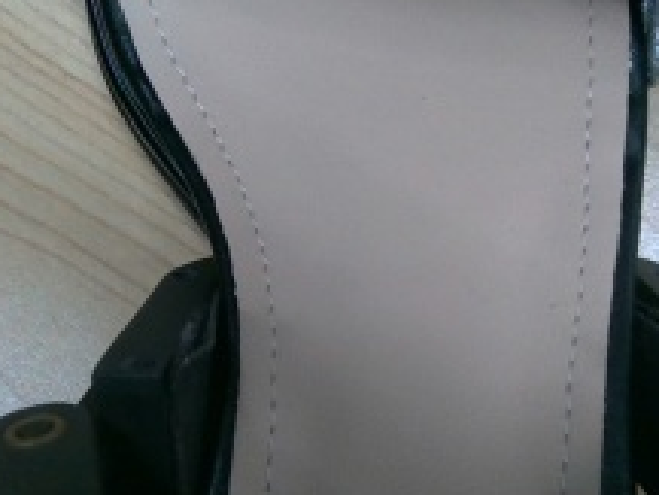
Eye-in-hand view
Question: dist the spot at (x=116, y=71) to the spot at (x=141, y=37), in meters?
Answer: My estimate is 0.019m.

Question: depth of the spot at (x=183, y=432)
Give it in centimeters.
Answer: The spot at (x=183, y=432) sits about 7.0cm away.

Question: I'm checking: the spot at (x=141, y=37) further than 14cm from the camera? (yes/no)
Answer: No

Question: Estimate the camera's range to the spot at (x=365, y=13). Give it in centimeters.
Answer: About 8.2cm.

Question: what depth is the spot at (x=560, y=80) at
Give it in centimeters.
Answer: 7.9cm.

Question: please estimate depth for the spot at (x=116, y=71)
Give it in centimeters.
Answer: 10.4cm from the camera.

